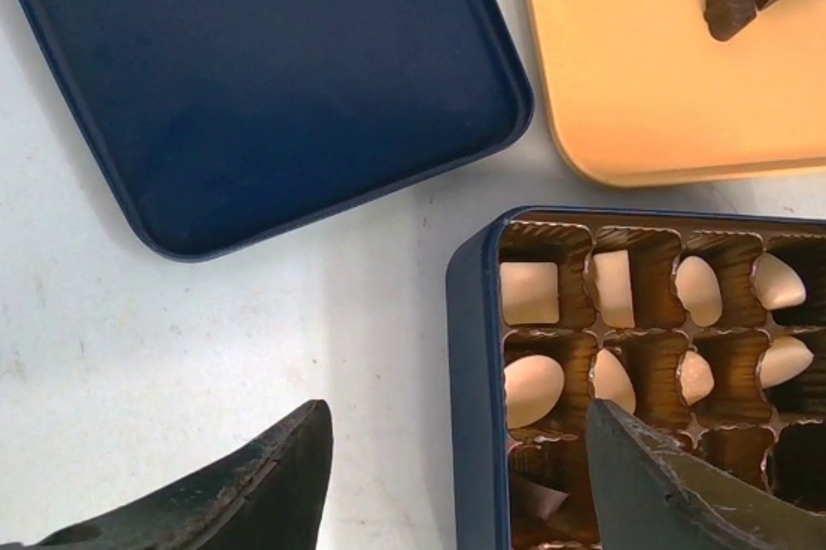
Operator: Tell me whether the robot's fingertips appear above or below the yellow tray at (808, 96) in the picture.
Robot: below
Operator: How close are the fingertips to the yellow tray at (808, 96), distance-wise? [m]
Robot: approx 0.331 m
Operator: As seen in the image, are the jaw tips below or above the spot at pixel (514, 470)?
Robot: above
